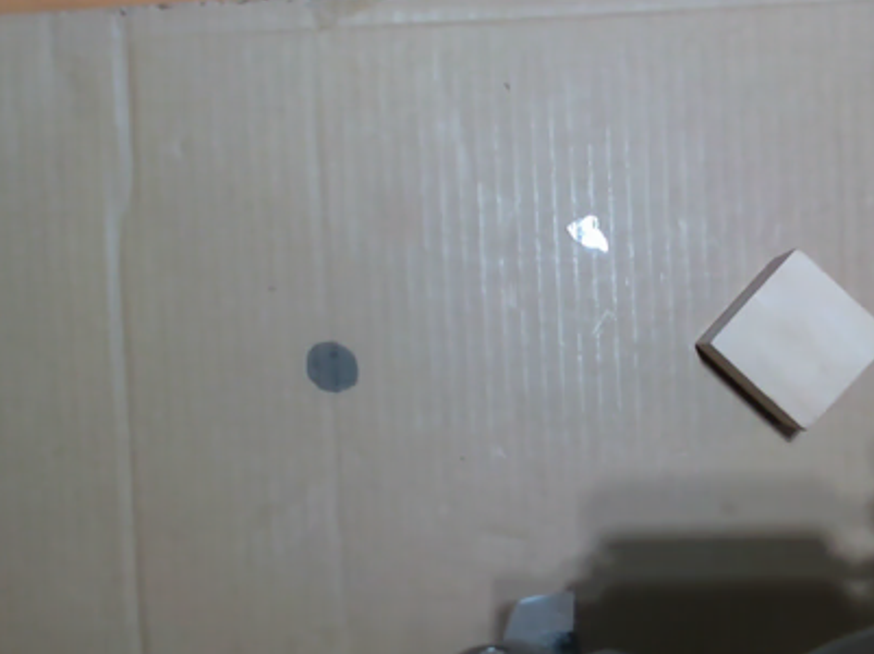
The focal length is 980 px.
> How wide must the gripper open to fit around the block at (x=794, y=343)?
approx. 0.053 m
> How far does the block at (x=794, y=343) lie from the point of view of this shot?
approx. 0.369 m
